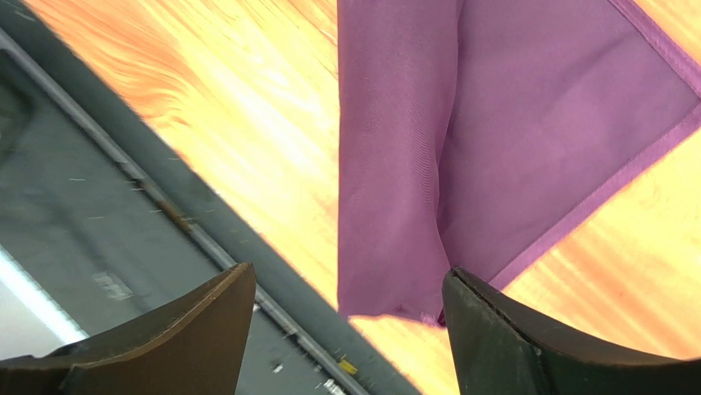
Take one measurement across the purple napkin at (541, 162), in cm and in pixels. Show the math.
Actual size ≈ 16.5 cm
Endpoints: (340, 162), (654, 162)
Size in pixels = 654 - 340 = 314 px
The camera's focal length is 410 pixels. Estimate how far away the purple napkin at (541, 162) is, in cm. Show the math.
Depth = focal length * actual size / size in pixels = 410 * 16.5 / 314 = 21.5 cm
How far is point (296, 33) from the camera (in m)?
0.239
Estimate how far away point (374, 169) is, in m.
0.227
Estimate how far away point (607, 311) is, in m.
0.227
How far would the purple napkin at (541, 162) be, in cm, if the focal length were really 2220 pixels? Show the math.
Depth = focal length * actual size / size in pixels = 2220 * 16.5 / 314 = 116.7 cm
